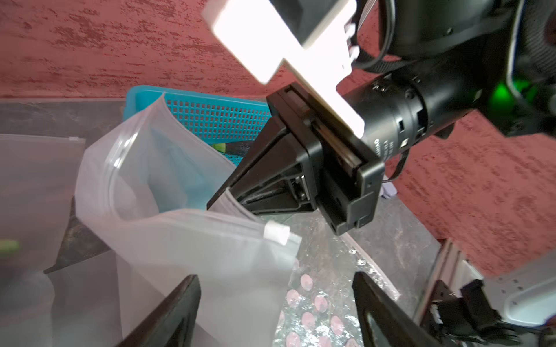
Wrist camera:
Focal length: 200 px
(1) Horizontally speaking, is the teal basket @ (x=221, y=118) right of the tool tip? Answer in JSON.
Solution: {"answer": false}
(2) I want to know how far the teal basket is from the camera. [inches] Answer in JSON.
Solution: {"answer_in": 17.5}
